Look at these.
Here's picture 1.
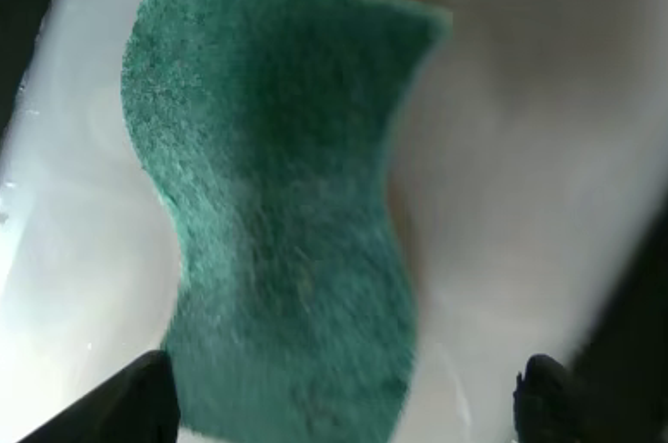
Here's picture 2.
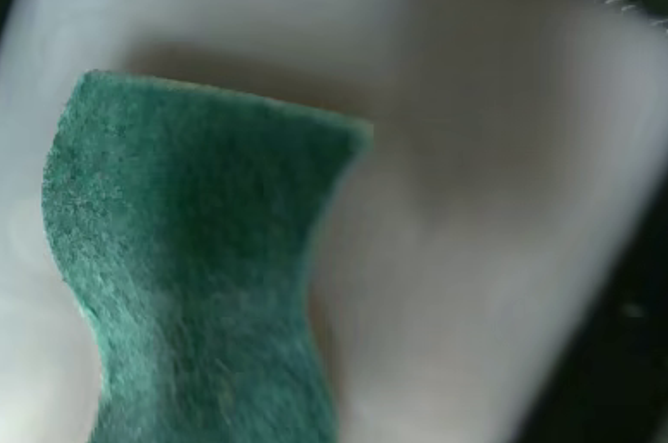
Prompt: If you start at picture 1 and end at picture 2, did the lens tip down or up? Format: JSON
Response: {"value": "up"}

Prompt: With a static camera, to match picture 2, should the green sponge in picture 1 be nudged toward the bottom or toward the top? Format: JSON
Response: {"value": "toward the bottom"}

